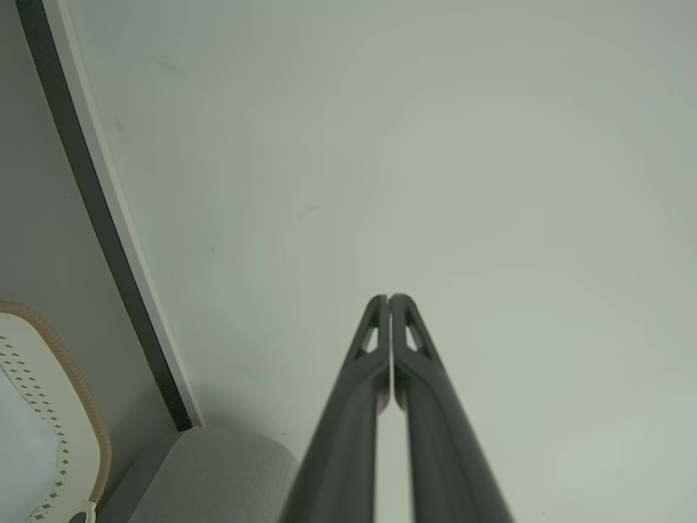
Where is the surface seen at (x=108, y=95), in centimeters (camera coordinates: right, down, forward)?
(-35.0, -24.3, 54.7)

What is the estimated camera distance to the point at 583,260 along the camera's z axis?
56.4cm

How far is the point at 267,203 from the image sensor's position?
0.59 meters

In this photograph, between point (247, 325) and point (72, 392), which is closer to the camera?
point (72, 392)

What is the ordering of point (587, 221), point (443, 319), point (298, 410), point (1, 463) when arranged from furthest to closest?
point (298, 410), point (443, 319), point (587, 221), point (1, 463)

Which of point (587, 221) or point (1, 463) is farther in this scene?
point (587, 221)

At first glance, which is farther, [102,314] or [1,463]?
[102,314]

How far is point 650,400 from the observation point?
2.171 feet

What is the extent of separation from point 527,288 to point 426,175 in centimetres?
27.3

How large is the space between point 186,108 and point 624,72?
2.029 feet

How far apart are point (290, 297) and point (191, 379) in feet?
1.06

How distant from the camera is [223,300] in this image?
68.2cm

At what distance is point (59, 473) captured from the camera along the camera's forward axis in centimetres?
45.6

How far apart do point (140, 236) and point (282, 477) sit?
50.4cm

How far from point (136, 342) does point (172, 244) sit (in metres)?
0.24

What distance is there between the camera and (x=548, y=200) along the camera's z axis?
531 millimetres

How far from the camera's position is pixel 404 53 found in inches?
18.72

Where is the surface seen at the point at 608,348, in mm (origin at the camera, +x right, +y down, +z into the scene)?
(505, 168, 628)

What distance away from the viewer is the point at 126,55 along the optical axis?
0.52 m

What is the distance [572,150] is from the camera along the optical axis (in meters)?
0.50

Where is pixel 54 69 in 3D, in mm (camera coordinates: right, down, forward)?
(-417, -273, 529)

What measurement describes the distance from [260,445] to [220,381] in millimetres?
161

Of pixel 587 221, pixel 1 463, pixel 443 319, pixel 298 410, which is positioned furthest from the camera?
pixel 298 410
